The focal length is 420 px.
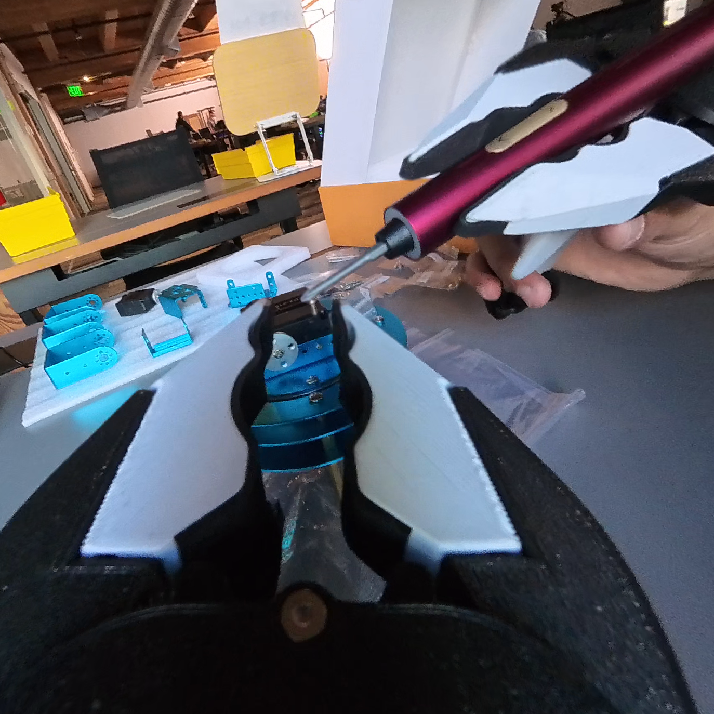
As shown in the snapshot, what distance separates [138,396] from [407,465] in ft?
0.191

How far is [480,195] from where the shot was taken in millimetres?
135

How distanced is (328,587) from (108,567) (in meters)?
0.153

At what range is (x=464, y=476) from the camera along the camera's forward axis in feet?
0.254

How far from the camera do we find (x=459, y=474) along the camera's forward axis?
3.06 inches

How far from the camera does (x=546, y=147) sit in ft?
0.454

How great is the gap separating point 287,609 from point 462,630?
21 mm

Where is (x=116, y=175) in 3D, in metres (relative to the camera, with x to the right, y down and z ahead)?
(-1.105, -0.831, 1.774)

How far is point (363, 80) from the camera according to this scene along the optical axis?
448mm

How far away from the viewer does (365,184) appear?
1.708ft

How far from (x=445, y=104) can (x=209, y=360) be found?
0.765 meters

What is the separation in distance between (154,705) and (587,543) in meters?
0.062

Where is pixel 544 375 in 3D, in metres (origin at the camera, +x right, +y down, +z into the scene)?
(0.120, 0.011, 0.290)

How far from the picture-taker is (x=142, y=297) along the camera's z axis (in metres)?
0.514

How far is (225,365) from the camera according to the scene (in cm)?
9.7

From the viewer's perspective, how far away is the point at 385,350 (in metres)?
0.108

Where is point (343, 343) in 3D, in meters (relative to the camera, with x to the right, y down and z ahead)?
(-0.005, -0.004, 0.123)

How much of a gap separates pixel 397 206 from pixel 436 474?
3.46 inches
